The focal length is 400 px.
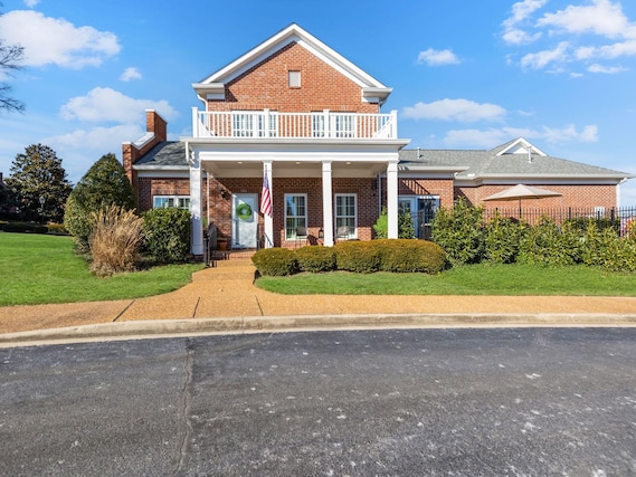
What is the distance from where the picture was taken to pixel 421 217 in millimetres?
17824

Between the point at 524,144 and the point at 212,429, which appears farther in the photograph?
the point at 524,144

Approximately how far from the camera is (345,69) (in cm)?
1782

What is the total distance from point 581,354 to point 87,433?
5758 millimetres

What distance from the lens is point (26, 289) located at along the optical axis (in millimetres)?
8760

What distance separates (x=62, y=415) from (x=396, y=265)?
10282 millimetres

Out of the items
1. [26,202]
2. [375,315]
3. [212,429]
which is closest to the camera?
[212,429]

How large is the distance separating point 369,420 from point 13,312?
7046 mm

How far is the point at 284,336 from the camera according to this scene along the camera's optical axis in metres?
6.10

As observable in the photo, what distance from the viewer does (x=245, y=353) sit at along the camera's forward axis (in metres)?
5.21

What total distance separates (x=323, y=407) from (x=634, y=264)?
13282mm

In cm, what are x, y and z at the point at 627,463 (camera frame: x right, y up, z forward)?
(213, -155, 279)

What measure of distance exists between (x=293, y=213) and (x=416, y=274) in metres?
6.74

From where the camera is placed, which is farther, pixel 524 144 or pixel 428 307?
pixel 524 144

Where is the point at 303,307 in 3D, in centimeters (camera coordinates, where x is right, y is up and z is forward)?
(-28, -134, 777)

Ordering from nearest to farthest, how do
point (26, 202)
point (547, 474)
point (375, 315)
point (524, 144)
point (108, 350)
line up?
point (547, 474)
point (108, 350)
point (375, 315)
point (524, 144)
point (26, 202)

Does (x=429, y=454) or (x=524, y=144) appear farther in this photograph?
(x=524, y=144)

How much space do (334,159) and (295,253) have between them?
4.09 metres

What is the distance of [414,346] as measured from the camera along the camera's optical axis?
5.64 metres

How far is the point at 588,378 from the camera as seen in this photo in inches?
176

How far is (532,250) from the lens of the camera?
13725mm

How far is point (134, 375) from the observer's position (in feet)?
14.4

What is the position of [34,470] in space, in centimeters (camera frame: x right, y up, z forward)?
(-188, -154, 263)
